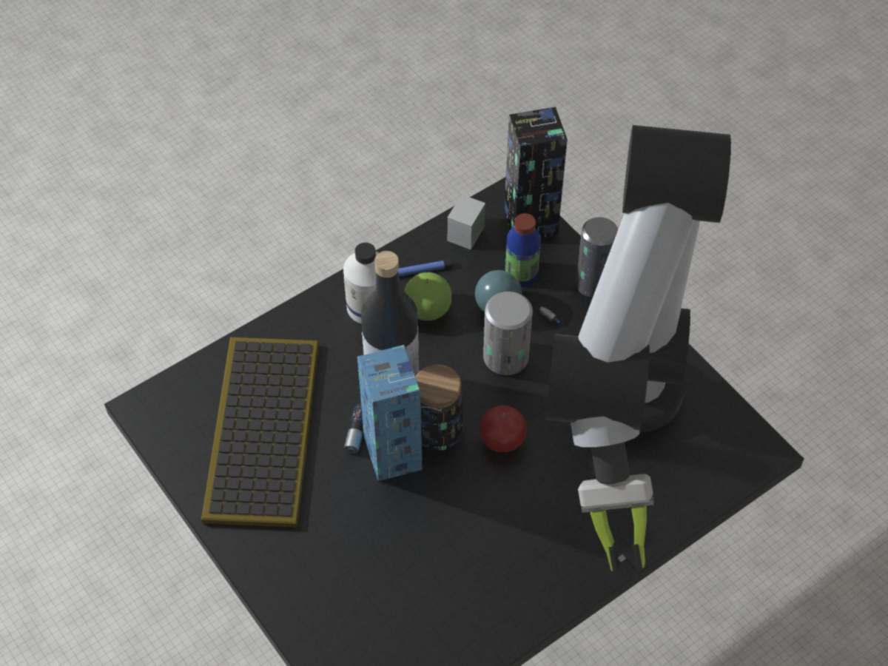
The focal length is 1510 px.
Between the battery at pixel column 354, row 431 and the point at column 711, row 554, the lens is nearest to the battery at pixel column 354, row 431.
Taking depth into account, the point at column 694, row 276 and the box at pixel column 391, row 412 are 154 centimetres apart.
As far as I can tell, the box at pixel column 391, row 412 is 195 centimetres from the camera.
Of the point at column 764, row 279 and the bottle at pixel column 523, row 250, the one sitting further away is the point at column 764, row 279.
The range from the camera to the point at column 508, row 181 is 229 centimetres.
